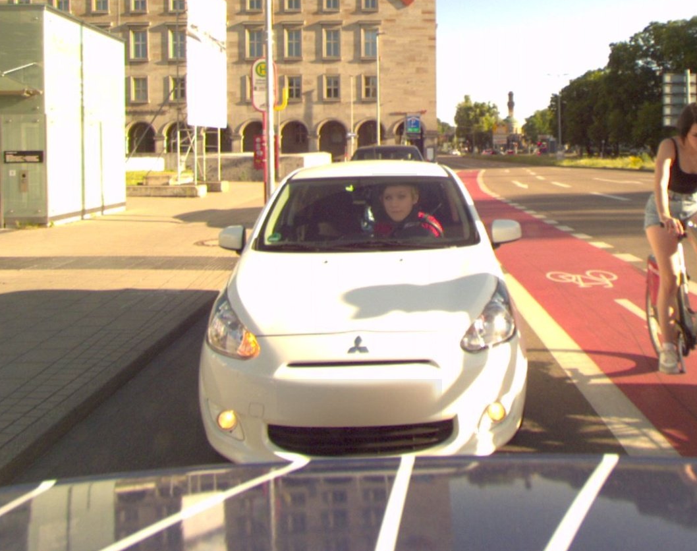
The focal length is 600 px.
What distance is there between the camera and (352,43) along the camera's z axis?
52950 millimetres

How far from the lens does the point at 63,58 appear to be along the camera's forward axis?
1197 centimetres

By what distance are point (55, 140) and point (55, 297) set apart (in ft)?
20.2

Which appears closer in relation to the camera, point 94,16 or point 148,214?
point 148,214

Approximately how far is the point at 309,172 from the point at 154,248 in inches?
755

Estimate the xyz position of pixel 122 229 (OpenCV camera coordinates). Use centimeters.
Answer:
(-452, -102, 1278)

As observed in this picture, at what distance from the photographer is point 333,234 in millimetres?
5240

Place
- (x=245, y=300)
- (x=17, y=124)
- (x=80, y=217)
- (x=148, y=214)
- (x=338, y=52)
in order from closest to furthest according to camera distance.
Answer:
(x=245, y=300) → (x=17, y=124) → (x=80, y=217) → (x=148, y=214) → (x=338, y=52)

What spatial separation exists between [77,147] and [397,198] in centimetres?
1079

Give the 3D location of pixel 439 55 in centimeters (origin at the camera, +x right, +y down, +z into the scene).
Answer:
(849, -2021, 5233)

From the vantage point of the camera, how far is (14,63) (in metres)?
11.4

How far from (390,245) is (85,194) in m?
10.7

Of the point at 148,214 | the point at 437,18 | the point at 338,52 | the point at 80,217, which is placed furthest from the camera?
the point at 338,52

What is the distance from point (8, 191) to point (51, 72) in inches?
93.6

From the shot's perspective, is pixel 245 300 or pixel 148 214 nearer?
pixel 245 300

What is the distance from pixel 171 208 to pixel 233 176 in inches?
476

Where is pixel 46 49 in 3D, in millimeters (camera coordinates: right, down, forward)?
(-5715, -4329, 11467)

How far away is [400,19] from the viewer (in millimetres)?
52097

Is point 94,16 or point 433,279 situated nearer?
point 433,279

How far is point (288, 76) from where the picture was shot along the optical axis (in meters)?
54.1

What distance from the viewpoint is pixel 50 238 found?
11.6m

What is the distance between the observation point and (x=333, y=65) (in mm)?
53555

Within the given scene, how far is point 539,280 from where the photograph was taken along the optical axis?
7.41 metres
